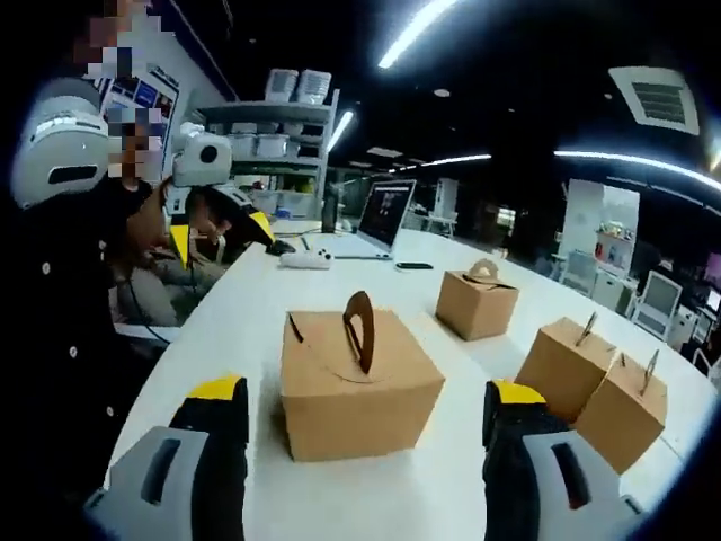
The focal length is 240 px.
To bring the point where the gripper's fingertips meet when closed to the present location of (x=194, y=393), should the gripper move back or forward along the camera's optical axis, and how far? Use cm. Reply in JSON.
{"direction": "back", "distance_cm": 5.4}

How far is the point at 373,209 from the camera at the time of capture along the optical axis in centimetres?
92.7

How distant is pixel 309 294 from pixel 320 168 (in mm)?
1883

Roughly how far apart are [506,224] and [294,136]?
4551 millimetres

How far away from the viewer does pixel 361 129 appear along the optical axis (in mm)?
4442

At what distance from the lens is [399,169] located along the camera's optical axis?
580.4 centimetres

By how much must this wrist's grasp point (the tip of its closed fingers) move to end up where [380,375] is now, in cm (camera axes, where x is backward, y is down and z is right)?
(-0.1, 0.5, -0.3)

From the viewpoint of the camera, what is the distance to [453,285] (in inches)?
14.06

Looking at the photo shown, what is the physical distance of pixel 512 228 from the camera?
4443 mm

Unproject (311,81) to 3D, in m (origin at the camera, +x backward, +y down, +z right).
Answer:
(-1.790, -1.917, -0.542)

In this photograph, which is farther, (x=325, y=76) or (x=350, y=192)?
(x=350, y=192)

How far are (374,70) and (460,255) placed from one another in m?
2.753

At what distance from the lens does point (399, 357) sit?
0.146m

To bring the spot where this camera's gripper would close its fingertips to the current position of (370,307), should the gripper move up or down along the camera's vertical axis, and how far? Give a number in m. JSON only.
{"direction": "up", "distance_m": 0.034}

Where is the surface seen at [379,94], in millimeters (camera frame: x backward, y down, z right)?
(-2869, -2688, 209)

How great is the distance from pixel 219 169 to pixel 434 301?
43.5 centimetres

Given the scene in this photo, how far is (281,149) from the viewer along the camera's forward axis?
6.533ft

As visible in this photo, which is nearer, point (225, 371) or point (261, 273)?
point (225, 371)

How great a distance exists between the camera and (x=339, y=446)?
0.424ft

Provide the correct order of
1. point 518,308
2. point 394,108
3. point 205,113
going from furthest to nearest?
point 394,108 → point 205,113 → point 518,308

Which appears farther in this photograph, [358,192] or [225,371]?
[358,192]

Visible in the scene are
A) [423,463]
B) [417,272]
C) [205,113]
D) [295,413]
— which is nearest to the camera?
[295,413]

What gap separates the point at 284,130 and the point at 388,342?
3.934m

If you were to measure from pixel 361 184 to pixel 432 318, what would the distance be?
19.554ft

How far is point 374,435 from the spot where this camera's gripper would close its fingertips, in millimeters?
56

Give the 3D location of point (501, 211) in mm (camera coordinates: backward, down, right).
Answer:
(-4616, -1362, 3076)

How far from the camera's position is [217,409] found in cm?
6.9
